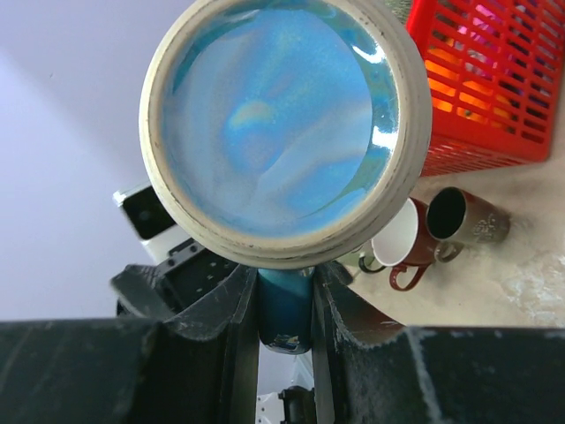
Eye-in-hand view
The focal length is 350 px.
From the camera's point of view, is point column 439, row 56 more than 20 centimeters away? yes
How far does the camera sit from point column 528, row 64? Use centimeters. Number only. 37.5
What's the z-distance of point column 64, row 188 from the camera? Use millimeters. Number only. 731
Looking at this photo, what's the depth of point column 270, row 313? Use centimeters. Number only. 11.4
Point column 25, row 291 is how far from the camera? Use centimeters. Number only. 73.8
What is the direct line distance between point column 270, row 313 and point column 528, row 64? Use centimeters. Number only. 42.3
